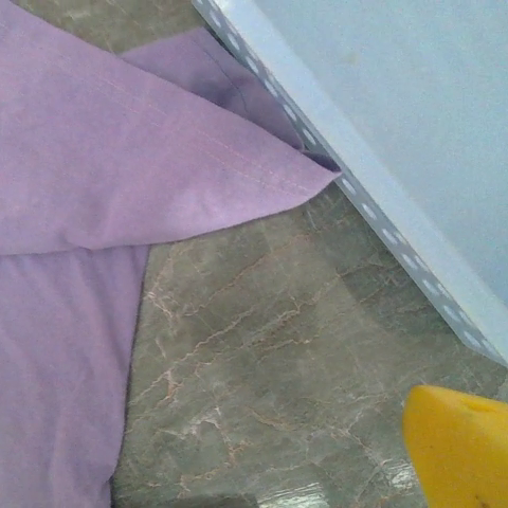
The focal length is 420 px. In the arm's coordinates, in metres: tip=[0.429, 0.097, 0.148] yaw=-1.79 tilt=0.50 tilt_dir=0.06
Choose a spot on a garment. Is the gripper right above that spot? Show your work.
Garment: at (24, 161)
Where the gripper would land: (231, 322)
Offset right in the image ~ -0.116 m
Offset up in the image ~ 0.089 m
Image right, in the arm's axes = (cos(yaw), sin(yaw)) = (cos(-1.79), sin(-1.79)) = (-0.217, -0.976)
Image up, in the arm's axes = (-sin(yaw), cos(yaw)) = (0.976, -0.217)
Move = offset right * image right + offset up * image up = -0.116 * (-0.217, -0.976) + 0.089 * (0.976, -0.217) = (0.112, 0.094) m
Target = tip + move = (0.429, 0.097) + (0.112, 0.094) = (0.541, 0.191) m
Distance to move = sqrt(0.112**2 + 0.094**2) = 0.146 m
Lined up (within 0.02 m)? 0.146 >= 0.02, so no
